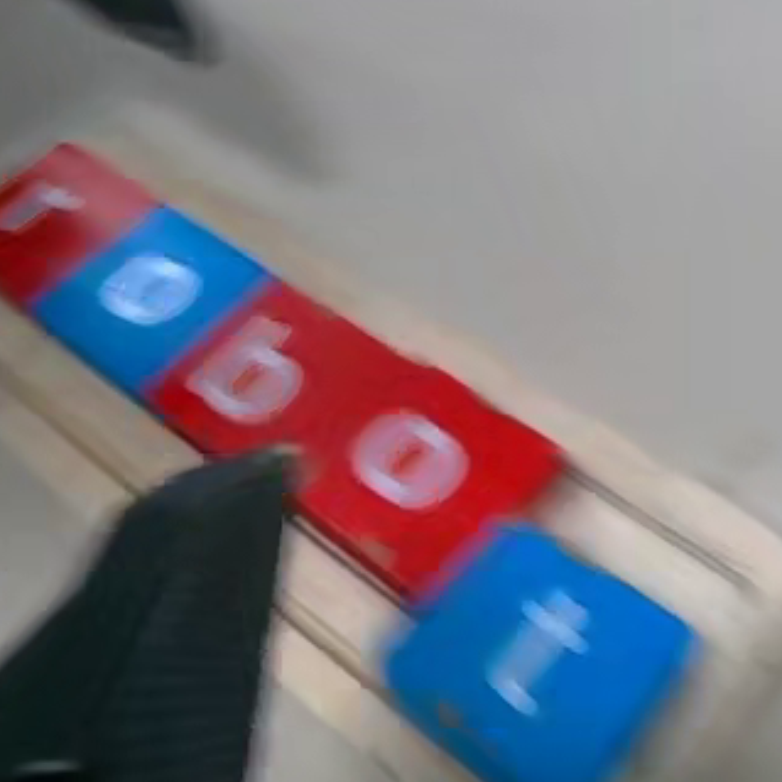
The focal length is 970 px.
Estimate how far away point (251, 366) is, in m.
0.16
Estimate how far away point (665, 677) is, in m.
0.12
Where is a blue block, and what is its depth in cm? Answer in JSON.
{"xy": [542, 663], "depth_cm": 12.3}
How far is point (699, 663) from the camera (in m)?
0.13
